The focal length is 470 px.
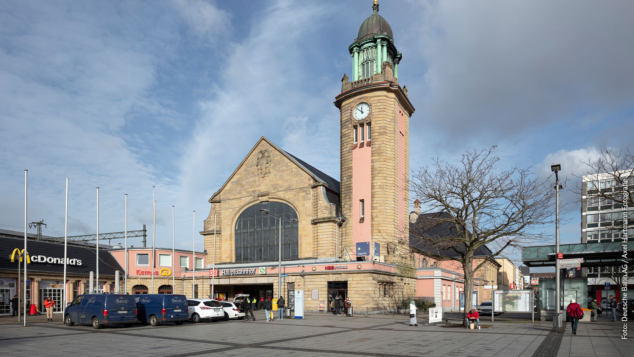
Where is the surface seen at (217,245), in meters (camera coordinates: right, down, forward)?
(-11.56, 7.74, 54.94)

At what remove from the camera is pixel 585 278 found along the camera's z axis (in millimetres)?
32281

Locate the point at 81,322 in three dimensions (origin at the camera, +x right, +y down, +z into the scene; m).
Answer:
(-13.89, 8.48, 27.94)

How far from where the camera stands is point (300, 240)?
162 ft

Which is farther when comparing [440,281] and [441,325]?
[440,281]

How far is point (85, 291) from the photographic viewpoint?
156ft

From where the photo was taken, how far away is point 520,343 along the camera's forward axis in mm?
19359

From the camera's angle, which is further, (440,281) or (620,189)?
(440,281)

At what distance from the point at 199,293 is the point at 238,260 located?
220 inches

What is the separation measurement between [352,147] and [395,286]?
48.7 feet

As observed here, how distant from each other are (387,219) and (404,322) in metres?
15.3

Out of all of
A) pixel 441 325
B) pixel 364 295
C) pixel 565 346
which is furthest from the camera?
pixel 364 295

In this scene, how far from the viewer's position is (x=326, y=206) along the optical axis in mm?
48000

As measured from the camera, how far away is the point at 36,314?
134 feet

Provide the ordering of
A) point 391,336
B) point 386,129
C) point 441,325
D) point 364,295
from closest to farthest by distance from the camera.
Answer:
point 391,336 < point 441,325 < point 364,295 < point 386,129

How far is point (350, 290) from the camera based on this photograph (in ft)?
135

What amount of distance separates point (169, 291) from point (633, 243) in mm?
45289

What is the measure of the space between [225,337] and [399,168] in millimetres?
33093

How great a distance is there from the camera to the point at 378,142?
4822 centimetres

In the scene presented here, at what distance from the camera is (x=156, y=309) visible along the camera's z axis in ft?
94.0

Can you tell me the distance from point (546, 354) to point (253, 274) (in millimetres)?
33976

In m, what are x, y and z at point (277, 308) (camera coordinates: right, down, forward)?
(-3.34, 10.90, 39.81)

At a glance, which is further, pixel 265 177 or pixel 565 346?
pixel 265 177
